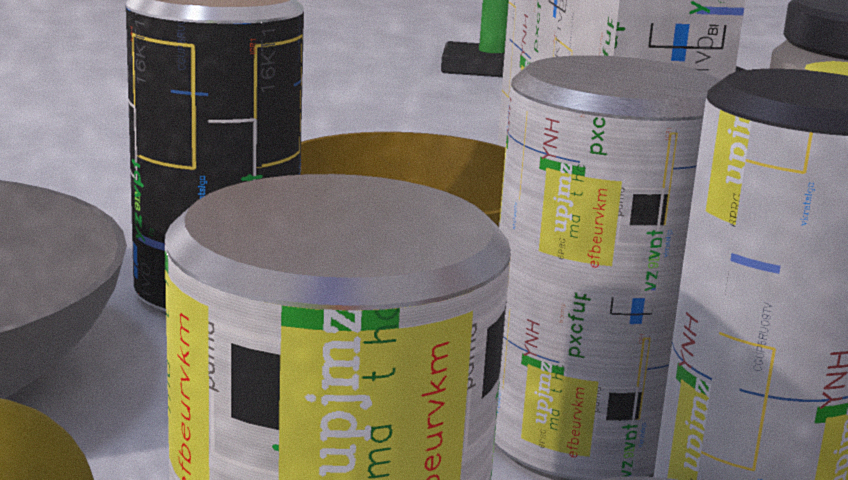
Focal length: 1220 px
Out of the spot at pixel (424, 245) and the can located at (594, 258), closest to the camera is the spot at pixel (424, 245).
The depth gap between the spot at pixel (601, 149) and the farther spot at pixel (77, 222) is 4.6 inches.
The spot at pixel (537, 426) has a depth from the camera of 14.6 inches.
The camera depth at the spot at pixel (661, 251) is 13.6 inches.
Depth comparison of the spot at pixel (829, 17) and the spot at pixel (274, 196): the farther is the spot at pixel (829, 17).
The direct distance between the spot at pixel (661, 251) and the spot at pixel (274, 196) works out to 4.9 inches.
